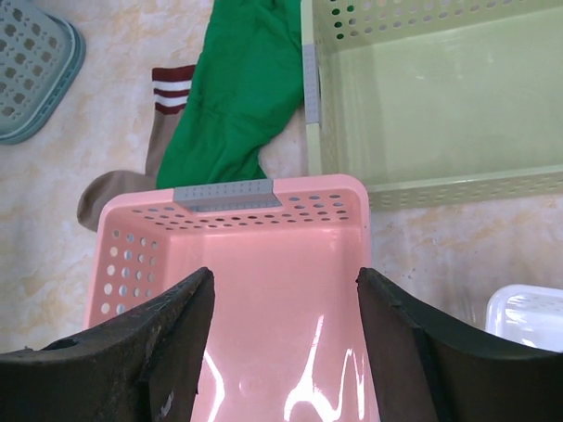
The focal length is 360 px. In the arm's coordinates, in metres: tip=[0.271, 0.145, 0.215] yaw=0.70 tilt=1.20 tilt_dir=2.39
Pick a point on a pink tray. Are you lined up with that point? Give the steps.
Pink tray: at (285, 377)
Spot straight below the gripper: (345, 310)
Offset right in the image ≈ -0.055 m
Offset up in the image ≈ -0.056 m
Image right, in the arm's axes = (cos(yaw), sin(yaw)) = (cos(0.70), sin(0.70)) = (0.765, 0.644)
Image up, in the arm's axes = (-sin(yaw), cos(yaw)) = (-0.644, 0.765)
Move = offset right · image right + offset up · image up = -0.055 · (0.765, 0.644) + (-0.056) · (-0.644, 0.765) = (-0.006, -0.078) m
New position = tip + move = (0.271, 0.145) + (-0.006, -0.078) = (0.265, 0.067) m
Length of the move = √((-0.006)² + (-0.078)²) = 0.078 m
Lined up (within 0.02 m)? 0.078 ≥ 0.02, so no
